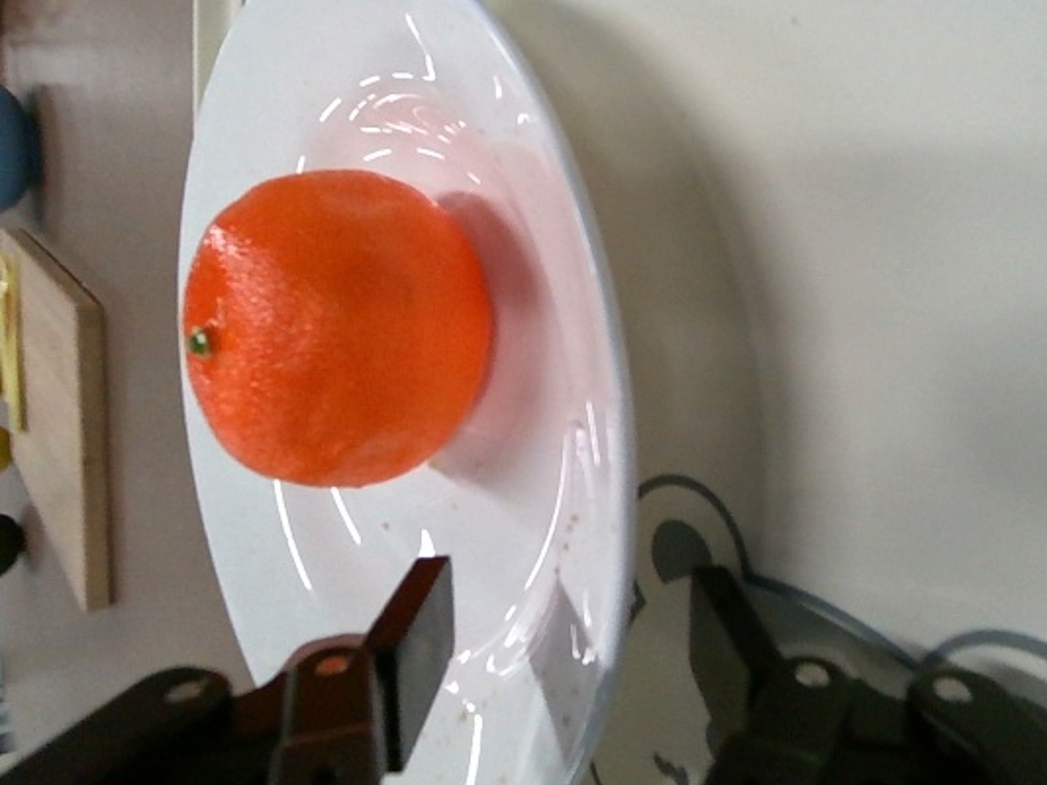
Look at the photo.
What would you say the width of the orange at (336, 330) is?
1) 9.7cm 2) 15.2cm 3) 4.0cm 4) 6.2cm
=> 4)
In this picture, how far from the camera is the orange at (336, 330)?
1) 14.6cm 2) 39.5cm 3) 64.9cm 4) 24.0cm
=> 1)
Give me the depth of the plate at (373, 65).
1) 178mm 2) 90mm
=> 1)
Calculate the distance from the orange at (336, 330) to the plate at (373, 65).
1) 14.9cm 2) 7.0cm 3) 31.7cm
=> 2)
